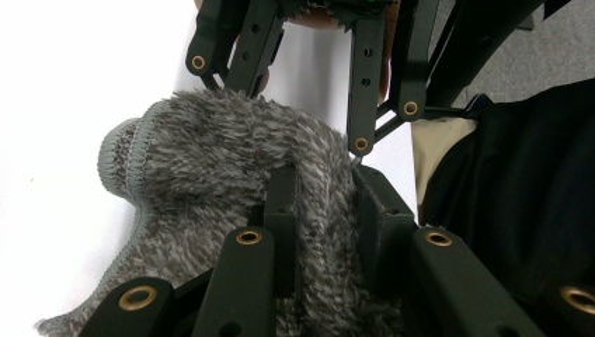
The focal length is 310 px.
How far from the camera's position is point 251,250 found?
0.217 feet

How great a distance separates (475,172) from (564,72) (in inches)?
46.17

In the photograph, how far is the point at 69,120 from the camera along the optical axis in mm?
187

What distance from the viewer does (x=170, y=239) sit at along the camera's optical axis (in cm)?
10.6

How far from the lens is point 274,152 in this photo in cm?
9.7

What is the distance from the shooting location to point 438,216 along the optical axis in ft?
0.950

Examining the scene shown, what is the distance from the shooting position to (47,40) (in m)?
0.201

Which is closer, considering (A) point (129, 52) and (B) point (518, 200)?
(A) point (129, 52)

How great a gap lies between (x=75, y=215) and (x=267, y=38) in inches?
5.83

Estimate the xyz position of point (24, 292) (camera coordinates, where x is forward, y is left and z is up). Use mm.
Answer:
(157, 142, -64)

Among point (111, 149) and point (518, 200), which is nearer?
point (111, 149)

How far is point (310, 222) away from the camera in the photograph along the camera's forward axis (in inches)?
3.39

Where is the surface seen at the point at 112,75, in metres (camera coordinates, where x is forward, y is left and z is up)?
(0.198, 0.121, 0.061)

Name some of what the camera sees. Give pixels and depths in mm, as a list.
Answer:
- fuzzy grey sock [212,156]: 101 mm

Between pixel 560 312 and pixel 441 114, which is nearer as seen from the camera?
pixel 560 312

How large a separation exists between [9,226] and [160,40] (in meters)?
0.143

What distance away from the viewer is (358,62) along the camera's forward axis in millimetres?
108

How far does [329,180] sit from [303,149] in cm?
1.2
